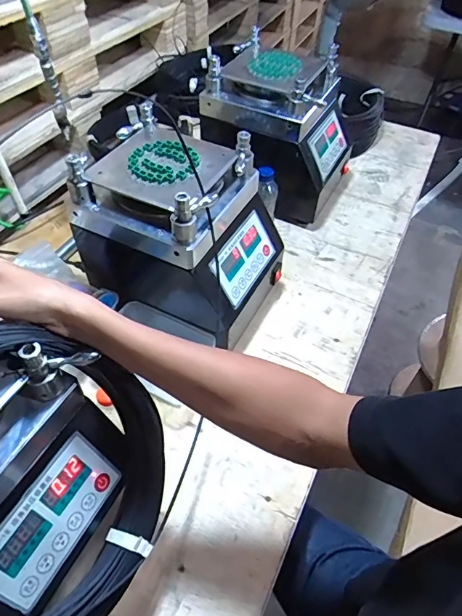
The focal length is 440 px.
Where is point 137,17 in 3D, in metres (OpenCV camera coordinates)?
(-0.257, -0.799, 1.198)

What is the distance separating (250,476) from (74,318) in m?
0.365

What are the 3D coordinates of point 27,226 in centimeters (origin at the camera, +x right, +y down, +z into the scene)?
(-44.5, -17.9, 95.4)

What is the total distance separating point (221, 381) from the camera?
1.310 ft

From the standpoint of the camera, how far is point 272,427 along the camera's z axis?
397mm

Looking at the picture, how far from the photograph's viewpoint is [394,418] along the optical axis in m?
0.337

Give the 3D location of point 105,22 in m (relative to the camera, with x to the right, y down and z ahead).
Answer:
(-0.332, -0.755, 1.152)

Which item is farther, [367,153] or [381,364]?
[381,364]

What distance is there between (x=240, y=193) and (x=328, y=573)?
588 mm

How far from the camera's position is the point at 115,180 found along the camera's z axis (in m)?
0.614

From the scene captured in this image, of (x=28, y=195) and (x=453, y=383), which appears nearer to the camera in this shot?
(x=453, y=383)

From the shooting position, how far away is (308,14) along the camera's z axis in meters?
2.358

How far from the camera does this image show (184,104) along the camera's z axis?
1.204 metres

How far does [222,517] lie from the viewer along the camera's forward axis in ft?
1.932

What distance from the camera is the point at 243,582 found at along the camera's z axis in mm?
540

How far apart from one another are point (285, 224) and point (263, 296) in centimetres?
24.1

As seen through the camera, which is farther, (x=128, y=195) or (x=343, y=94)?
(x=343, y=94)

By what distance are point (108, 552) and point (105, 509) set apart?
0.056 m

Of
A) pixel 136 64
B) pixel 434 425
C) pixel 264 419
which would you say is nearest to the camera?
pixel 434 425

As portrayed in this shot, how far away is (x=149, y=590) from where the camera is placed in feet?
1.741

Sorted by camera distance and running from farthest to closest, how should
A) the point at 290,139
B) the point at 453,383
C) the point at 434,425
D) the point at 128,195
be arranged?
the point at 453,383, the point at 290,139, the point at 128,195, the point at 434,425

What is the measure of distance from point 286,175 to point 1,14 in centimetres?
63.4

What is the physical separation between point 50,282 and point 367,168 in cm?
98.1
